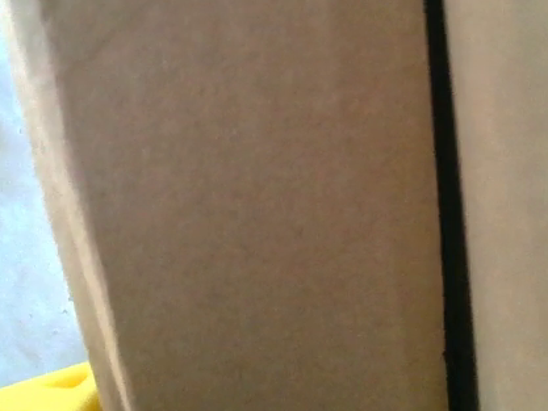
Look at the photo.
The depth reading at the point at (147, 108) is 5.5 cm.
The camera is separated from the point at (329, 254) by 6.0 cm.
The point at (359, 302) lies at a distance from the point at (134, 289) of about 2.6 cm.
